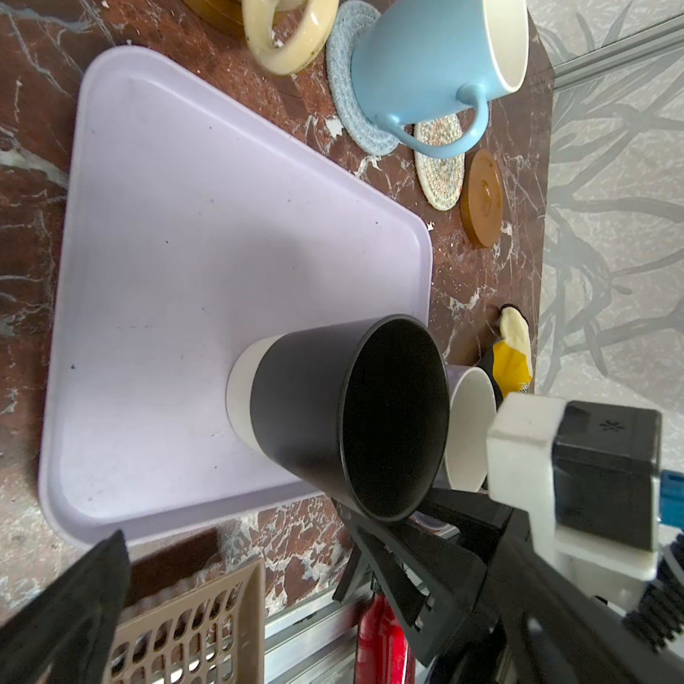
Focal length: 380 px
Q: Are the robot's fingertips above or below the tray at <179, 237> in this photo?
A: below
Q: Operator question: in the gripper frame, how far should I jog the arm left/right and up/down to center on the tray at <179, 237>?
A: left by 0.068 m / up by 0.041 m
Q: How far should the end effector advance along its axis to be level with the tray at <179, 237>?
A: roughly 0.148 m
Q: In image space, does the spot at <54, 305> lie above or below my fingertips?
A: above
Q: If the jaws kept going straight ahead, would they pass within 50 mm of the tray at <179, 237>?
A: no
